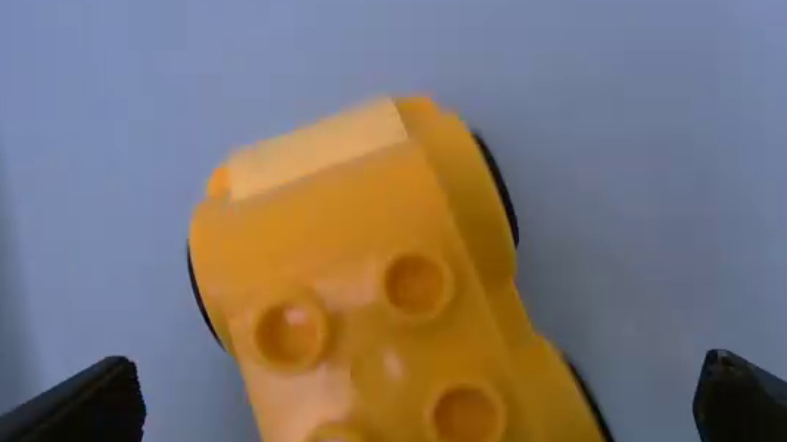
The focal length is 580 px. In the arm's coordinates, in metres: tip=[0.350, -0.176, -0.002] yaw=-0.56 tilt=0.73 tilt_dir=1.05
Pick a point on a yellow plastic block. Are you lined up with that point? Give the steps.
Yellow plastic block: at (354, 252)
Going straight down, the gripper lands at: (417, 386)
Gap right in the picture: about -0.008 m
Gap up in the picture: about 0.020 m
Picture right, in the arm's axes = (cos(yaw), sin(yaw)) = (cos(-0.56), sin(-0.56)) = (0.847, -0.531)
Picture up, in the arm's axes = (-sin(yaw), cos(yaw)) = (0.531, 0.847)
Move = gap right * picture right + gap up * picture up = -0.008 * (0.847, -0.531) + 0.020 * (0.531, 0.847) = (0.004, 0.021) m
Target = tip + move = (0.350, -0.176) + (0.004, 0.021) = (0.354, -0.155) m
Length of the move = sqrt(0.004^2 + 0.021^2) = 0.021 m
Lined up (within 0.02 m)? 0.021 >= 0.02, so no
